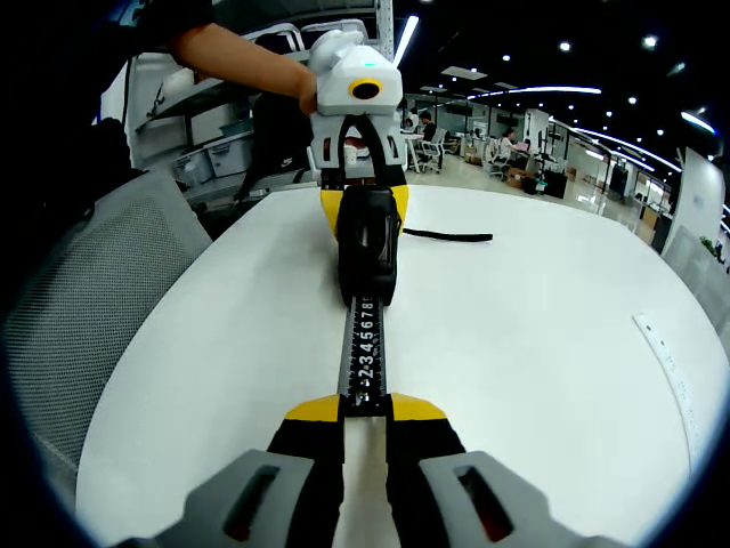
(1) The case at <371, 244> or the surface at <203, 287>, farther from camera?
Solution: The surface at <203, 287> sits farther back.
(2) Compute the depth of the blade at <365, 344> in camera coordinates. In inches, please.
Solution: 5.9 inches, roughly.
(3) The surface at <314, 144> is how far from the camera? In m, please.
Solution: Around 0.200 metres.
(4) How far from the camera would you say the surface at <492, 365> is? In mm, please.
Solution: Looks like 150 millimetres.
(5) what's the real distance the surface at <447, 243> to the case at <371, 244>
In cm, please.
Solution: Estimated: 15.6 centimetres.
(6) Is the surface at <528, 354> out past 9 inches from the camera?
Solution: no
